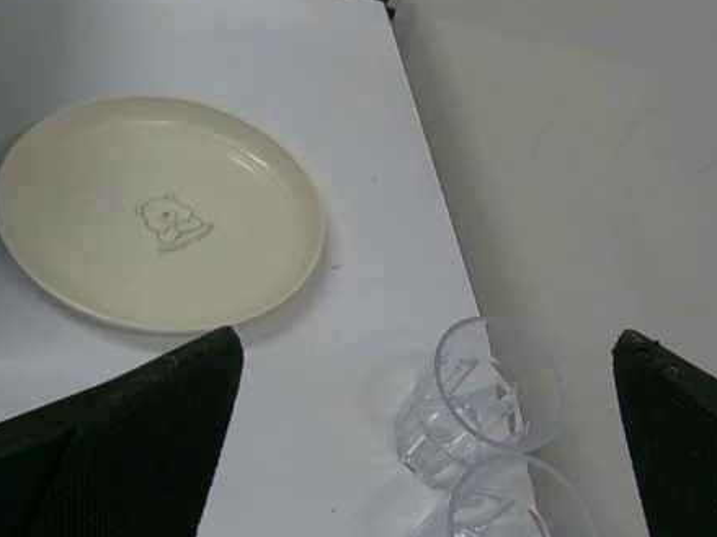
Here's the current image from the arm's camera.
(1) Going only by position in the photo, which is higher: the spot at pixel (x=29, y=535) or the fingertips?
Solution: The fingertips
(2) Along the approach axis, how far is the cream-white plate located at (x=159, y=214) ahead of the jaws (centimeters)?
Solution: 21.9 cm
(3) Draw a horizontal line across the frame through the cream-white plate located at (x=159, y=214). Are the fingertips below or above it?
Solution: Below
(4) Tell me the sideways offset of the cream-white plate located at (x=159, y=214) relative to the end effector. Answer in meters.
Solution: Left by 0.193 m
